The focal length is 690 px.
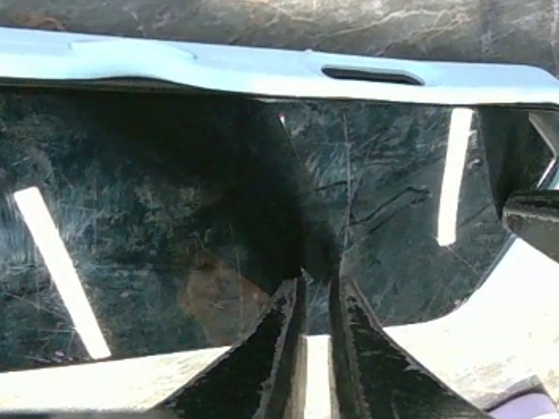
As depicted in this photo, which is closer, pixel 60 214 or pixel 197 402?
pixel 197 402

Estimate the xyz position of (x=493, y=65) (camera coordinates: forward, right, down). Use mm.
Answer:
(132, 42, -28)

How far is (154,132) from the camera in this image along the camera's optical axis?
11.3 cm

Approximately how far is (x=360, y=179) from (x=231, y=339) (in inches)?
1.94

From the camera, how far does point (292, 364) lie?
3.88 inches

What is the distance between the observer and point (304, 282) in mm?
142

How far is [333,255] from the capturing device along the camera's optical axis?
0.146m

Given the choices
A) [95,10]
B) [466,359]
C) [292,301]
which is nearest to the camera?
[95,10]

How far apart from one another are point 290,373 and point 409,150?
55mm

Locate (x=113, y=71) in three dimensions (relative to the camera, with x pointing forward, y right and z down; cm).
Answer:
(10.1, -2.4, -2.0)

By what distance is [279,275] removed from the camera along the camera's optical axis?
14.6cm

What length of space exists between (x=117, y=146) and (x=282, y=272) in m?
0.049

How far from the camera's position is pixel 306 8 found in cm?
11.5

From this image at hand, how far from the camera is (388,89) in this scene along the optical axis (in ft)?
0.388

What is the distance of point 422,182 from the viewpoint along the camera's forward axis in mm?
139

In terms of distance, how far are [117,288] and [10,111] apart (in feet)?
0.142

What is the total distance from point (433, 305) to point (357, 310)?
59 mm

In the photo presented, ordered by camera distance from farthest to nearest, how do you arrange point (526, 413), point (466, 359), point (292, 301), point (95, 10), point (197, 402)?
point (526, 413) → point (466, 359) → point (292, 301) → point (95, 10) → point (197, 402)

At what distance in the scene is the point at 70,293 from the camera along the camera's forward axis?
0.430 feet

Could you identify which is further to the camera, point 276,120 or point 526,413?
point 526,413

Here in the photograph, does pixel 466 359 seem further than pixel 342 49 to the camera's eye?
Yes

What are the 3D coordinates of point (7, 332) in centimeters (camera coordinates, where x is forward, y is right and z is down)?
(13.3, -5.1, 2.3)

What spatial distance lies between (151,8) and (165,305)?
61 mm
